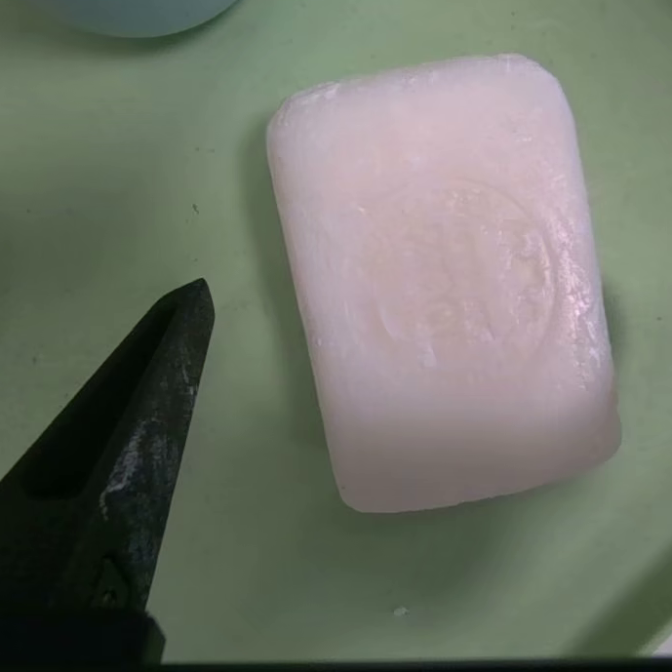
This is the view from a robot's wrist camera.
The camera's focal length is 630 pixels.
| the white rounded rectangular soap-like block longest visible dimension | 3.3 in |
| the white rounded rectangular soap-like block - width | 2.3 in |
